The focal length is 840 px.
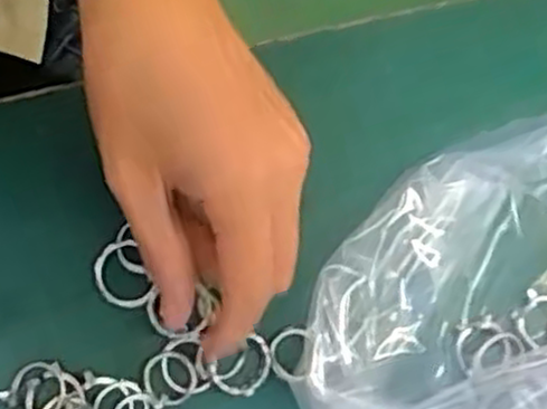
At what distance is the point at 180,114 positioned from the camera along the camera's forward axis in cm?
25.9

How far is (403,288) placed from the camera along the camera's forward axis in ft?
1.019

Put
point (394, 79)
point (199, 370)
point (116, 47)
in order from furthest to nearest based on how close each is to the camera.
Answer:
1. point (394, 79)
2. point (199, 370)
3. point (116, 47)

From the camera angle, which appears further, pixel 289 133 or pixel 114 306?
pixel 114 306

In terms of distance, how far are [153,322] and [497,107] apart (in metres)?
0.165

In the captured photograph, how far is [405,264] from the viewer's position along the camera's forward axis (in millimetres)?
313

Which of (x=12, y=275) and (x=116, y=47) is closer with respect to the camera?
(x=116, y=47)

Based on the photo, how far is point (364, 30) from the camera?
1.157ft

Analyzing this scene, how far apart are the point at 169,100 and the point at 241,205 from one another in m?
0.040

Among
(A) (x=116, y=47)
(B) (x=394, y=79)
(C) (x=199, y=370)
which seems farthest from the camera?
(B) (x=394, y=79)

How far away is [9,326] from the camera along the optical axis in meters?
0.309

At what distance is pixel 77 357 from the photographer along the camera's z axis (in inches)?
12.17

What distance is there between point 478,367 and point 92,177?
16.7 centimetres

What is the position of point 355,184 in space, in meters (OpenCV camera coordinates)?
(0.033, -0.008, 0.339)

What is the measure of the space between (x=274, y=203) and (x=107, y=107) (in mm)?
61

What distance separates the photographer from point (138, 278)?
1.042 feet

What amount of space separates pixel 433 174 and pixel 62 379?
159 millimetres

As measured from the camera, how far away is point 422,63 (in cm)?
34.9

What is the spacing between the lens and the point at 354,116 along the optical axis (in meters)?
0.345

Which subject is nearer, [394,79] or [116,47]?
[116,47]

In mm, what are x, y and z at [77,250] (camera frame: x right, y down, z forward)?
(-76, 18, 324)

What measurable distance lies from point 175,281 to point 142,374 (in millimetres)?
51

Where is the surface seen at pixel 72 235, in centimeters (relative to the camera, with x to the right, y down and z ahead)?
(-7.9, 1.2, 32.7)
